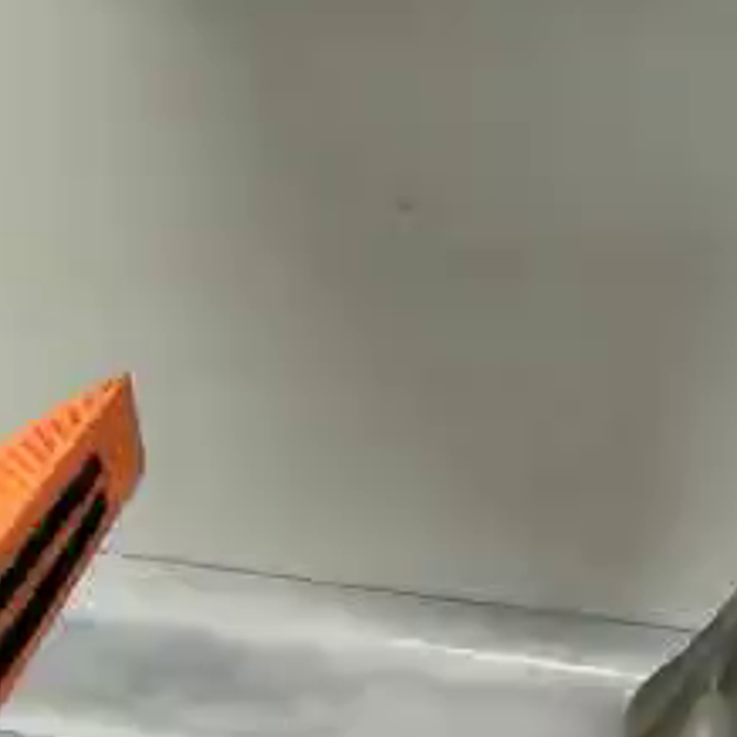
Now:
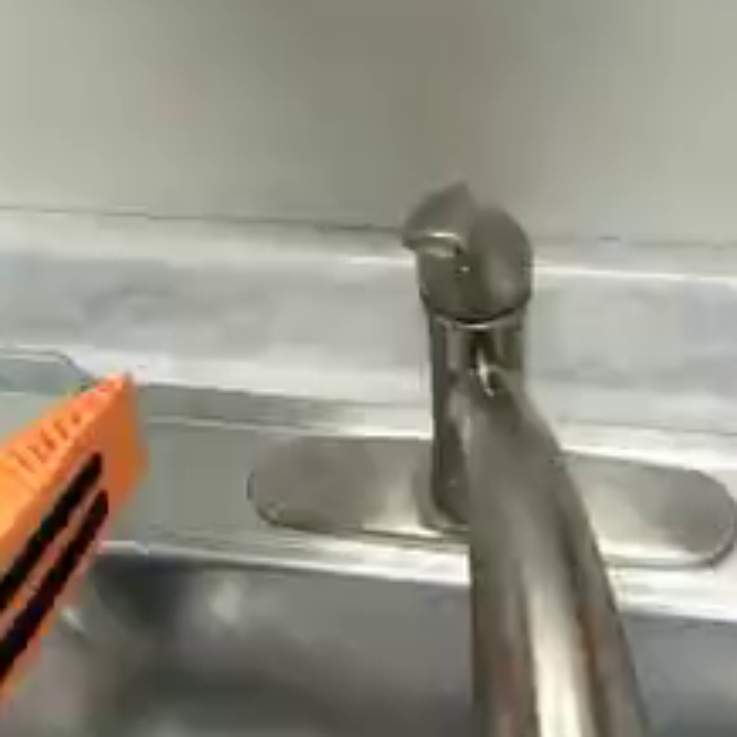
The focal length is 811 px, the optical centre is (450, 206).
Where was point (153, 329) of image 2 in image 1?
[207, 715]
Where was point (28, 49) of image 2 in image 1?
[103, 378]
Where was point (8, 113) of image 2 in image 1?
hidden
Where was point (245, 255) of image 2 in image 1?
[335, 637]
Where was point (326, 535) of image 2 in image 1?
out of view
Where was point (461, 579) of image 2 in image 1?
out of view
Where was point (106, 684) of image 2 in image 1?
out of view
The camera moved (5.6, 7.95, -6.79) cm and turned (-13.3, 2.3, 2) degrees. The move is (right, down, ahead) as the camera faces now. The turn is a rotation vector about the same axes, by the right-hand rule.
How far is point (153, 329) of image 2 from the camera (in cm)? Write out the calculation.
Same point in image 1: (207, 715)
Lens distortion: small
Corrected for the turn = (207, 715) rotated by (13.3, -2.3, -2) degrees = (212, 494)
Shift in y = 494 - 329 = 165 px
Pixels from centre = 494 - 206 = 288 px
Depth = (focal length * move down - pixels from centre * move ahead) / shift = (811 * 7.95 - 288 * (-6.79)) / 165 = (6447.45 - (-1955.52)) / 165 = 8402.97 / 165 = 50.9 cm
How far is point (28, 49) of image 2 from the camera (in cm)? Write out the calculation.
Same point in image 1: (103, 378)
Lens distortion: small
Corrected for the turn = (103, 378) rotated by (13.3, -2.3, -2) degrees = (75, 201)
Shift in y = 201 - 49 = 152 px
Pixels from centre = 201 - 206 = -5 px
Depth = (focal length * move down - pixels from centre * move ahead) / shift = (811 * 7.95 - (-5) * (-6.79)) / 152 = (6447.45 - 33.95) / 152 = 6413.5 / 152 = 42.2 cm
